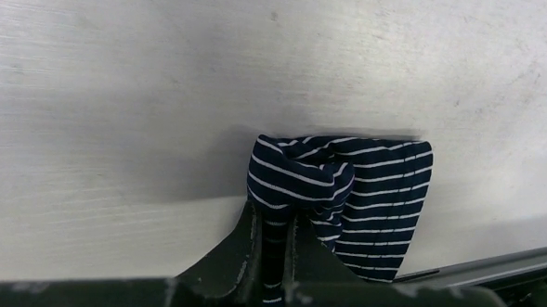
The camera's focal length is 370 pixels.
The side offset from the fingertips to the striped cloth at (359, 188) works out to 3 centimeters to the right.
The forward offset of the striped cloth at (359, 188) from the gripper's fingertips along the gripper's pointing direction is 1 centimeter.
